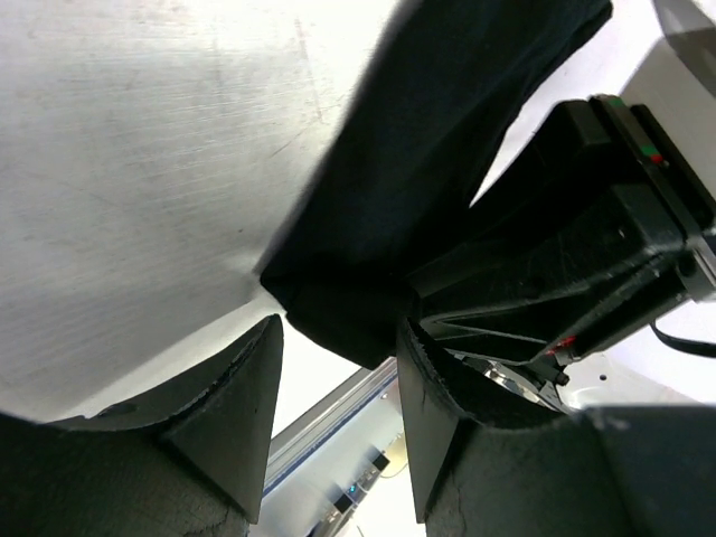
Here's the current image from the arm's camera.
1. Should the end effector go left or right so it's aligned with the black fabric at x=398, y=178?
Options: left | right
right
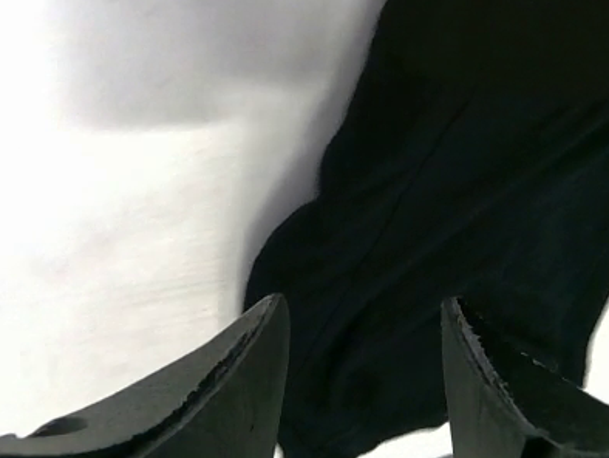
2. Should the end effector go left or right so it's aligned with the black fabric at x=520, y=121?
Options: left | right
right
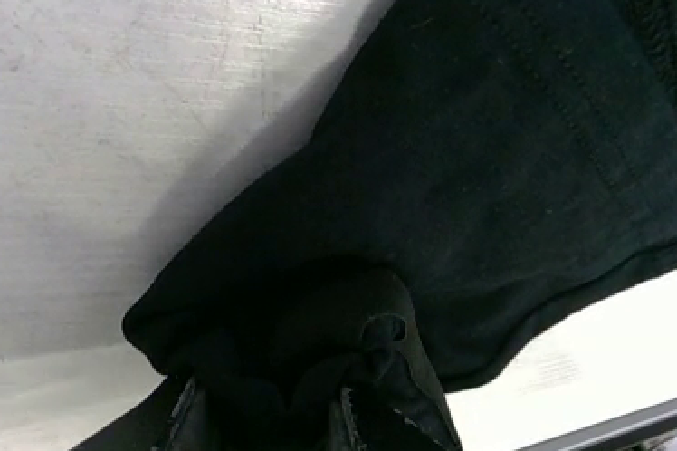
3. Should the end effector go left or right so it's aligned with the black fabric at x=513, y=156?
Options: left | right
right
